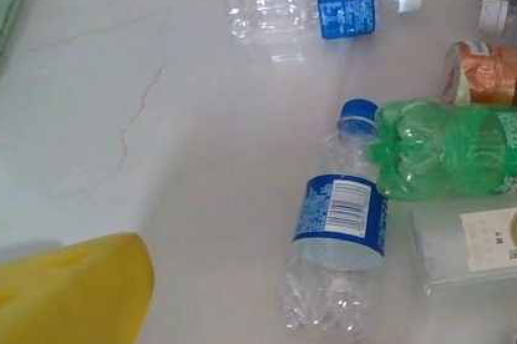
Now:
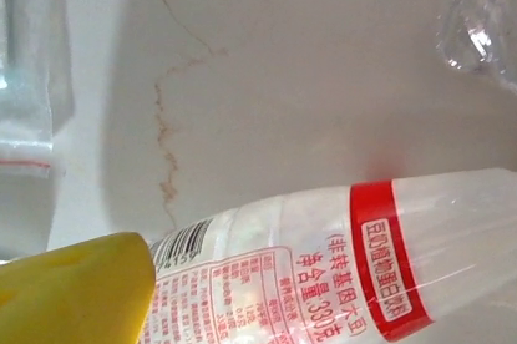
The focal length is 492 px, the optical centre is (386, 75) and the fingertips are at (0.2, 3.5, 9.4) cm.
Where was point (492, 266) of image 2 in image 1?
out of view
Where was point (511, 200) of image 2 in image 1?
out of view
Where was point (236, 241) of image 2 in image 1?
out of view
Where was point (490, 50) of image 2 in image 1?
[302, 312]
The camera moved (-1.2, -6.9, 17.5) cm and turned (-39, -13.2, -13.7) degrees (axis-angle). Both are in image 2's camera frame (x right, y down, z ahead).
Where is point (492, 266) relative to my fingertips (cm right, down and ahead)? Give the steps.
In image 1: out of view, so can't triangulate
Depth: about 13.4 cm
Right of the camera = (x - centre x) * depth / focal length = (492 - 386) * 13.4 / 492 = 2.9 cm
Down from the camera = (y - centre y) * depth / focal length = (266 - 75) * 13.4 / 492 = 5.2 cm
From the fingertips = (right, down, depth) - fingertips = (2.9, 5.2, 13.4) - (0.2, 3.5, 9.4) = (2.7, 1.7, 4.0) cm
Would closing now pinch that exact spot? no
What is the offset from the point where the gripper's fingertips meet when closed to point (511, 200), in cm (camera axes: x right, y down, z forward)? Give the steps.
In image 1: out of view, so can't triangulate
Depth: about 13.7 cm
Right of the camera = (x - centre x) * depth / focal length = (511 - 386) * 13.7 / 492 = 3.5 cm
Down from the camera = (y - centre y) * depth / focal length = (200 - 75) * 13.7 / 492 = 3.5 cm
From the fingertips = (right, down, depth) - fingertips = (3.5, 3.5, 13.7) - (0.2, 3.5, 9.4) = (3.3, 0.0, 4.3) cm
Would closing now pinch that exact spot? no
